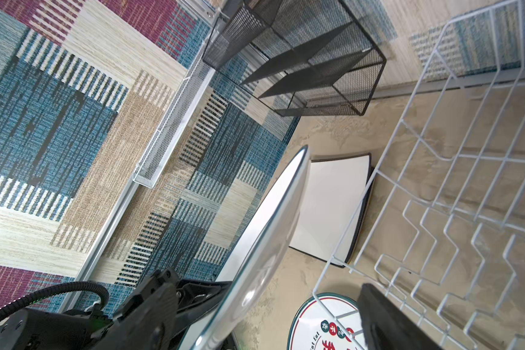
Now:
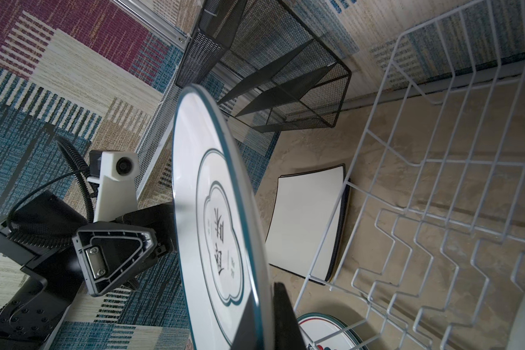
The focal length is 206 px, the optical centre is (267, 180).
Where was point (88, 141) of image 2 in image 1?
[115, 112]
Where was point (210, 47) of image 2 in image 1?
[251, 24]
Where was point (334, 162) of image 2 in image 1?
[358, 152]
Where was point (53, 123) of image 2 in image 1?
[83, 92]
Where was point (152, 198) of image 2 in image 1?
[172, 173]
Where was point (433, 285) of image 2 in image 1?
[454, 276]
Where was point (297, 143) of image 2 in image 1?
[318, 129]
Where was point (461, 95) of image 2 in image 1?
[504, 91]
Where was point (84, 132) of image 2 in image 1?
[111, 102]
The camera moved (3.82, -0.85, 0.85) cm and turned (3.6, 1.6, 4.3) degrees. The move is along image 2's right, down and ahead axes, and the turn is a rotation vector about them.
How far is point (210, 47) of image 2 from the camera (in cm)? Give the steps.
Match in image 1: (251, 24)
Lens distortion: small, but non-square pixels can throw off triangulation
Depth ≈ 32.2 cm
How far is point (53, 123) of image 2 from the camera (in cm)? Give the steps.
Match in image 1: (83, 92)
Lens distortion: small
With the camera's turn undone = (83, 92) rotated by (-3.6, -1.6, -4.3) degrees = (71, 119)
Shift in x = 71 - 53 = 18 px
Pixels from centre = 71 - 267 = -196 px
Depth = (focal length * move right - pixels from centre * move ahead) / shift = (206 * 3.82 - (-196) * 0.85) / 18 = (786.92 - (-166.6)) / 18 = 953.52 / 18 = 53.0 cm
